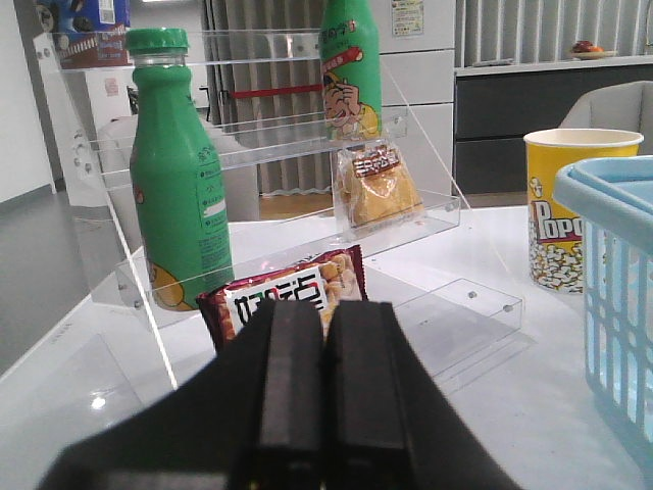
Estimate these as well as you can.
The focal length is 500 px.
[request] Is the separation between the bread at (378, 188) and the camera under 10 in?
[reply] no
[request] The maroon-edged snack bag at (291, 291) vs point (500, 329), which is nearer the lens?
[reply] The maroon-edged snack bag at (291, 291), I think.
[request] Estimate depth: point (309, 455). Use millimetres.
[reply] That's 71 mm.
